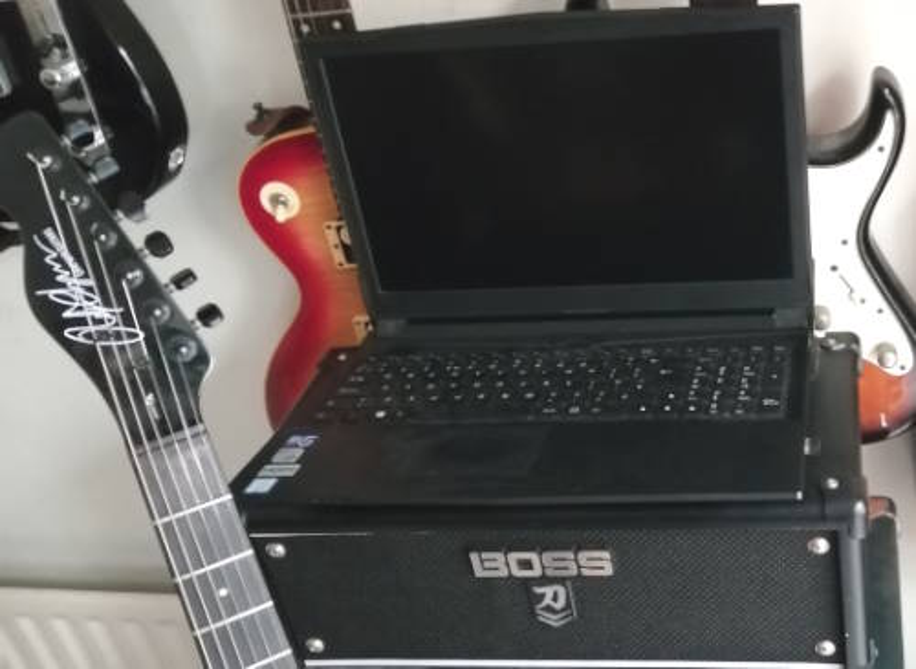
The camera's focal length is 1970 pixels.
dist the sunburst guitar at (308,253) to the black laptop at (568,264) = 24 centimetres.
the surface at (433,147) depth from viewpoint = 151 centimetres.
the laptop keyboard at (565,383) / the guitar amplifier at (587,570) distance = 16 centimetres.
